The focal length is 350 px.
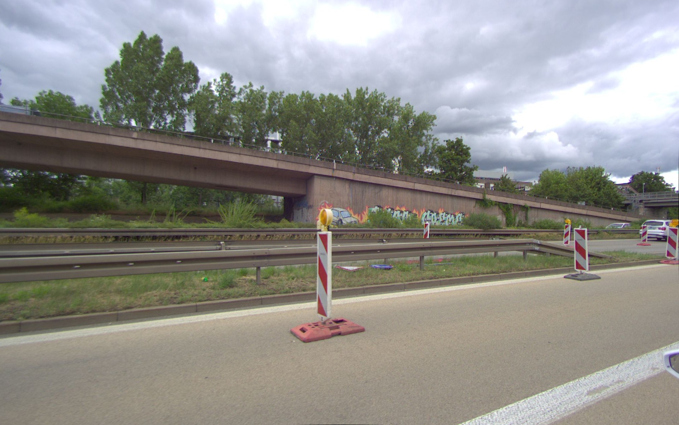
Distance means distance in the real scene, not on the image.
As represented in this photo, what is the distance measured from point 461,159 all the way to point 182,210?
1562 inches

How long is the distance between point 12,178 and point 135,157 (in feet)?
73.6

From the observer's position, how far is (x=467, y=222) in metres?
23.9

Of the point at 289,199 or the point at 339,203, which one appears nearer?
the point at 339,203

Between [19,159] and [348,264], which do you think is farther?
[19,159]

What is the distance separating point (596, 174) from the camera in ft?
250

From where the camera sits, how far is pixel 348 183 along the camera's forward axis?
32.9m

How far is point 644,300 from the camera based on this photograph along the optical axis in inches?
250

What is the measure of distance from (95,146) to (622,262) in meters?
31.5

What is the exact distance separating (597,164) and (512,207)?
50510 mm

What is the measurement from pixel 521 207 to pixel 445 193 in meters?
12.5

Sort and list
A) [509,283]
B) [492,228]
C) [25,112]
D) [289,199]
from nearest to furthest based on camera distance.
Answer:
[509,283] < [492,228] < [25,112] < [289,199]

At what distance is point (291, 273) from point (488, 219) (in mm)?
20035

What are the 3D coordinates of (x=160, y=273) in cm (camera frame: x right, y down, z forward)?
(-342, 105, 654)

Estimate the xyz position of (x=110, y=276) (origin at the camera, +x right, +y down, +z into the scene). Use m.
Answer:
(-3.99, 1.01, 5.99)

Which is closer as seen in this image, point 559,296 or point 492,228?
point 559,296

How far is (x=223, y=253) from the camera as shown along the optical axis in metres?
6.00

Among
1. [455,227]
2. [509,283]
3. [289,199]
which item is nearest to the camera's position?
[509,283]

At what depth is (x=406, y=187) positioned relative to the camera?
118 ft

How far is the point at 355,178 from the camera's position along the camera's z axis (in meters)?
33.2

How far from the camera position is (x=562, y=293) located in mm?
6806

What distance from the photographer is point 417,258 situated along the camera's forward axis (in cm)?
833

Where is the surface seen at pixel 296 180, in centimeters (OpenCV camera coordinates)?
(-431, -311, 3282)
